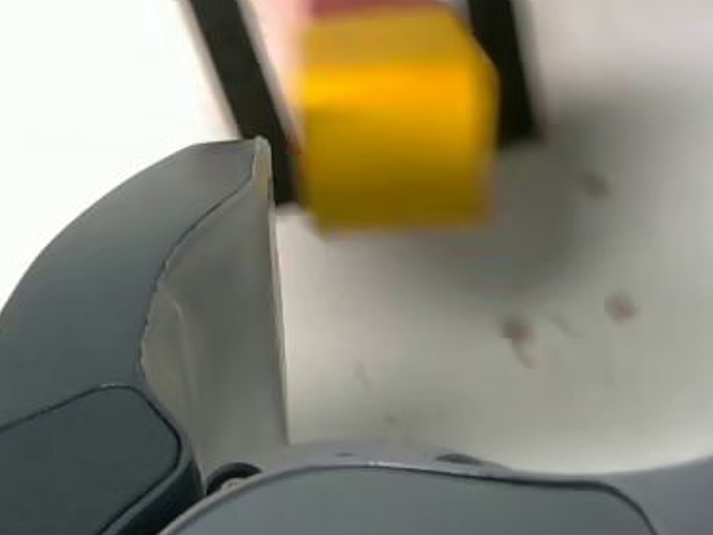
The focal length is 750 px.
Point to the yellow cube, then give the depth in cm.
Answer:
(396, 117), 15.8 cm

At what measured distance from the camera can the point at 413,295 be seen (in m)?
0.286

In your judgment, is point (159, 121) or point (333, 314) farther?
point (333, 314)

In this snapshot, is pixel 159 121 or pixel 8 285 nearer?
pixel 159 121

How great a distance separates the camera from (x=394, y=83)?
15.4 cm

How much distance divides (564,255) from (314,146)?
5.83 inches

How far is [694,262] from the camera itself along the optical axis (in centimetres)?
28.6

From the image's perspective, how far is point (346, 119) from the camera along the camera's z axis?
0.516 ft

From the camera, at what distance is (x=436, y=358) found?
304 millimetres

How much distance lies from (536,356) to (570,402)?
0.030m

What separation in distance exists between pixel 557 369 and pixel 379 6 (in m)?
0.164

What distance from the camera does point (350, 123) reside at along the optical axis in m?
0.158

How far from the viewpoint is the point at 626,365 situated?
0.312 m

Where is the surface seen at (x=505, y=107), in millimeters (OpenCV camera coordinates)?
(48, -52, 246)

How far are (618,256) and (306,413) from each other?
0.136 meters

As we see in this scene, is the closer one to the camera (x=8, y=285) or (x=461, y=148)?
(x=461, y=148)

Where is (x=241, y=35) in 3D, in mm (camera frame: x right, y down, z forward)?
(-35, -72, 225)

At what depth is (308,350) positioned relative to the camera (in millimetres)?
298

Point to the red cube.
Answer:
(352, 4)
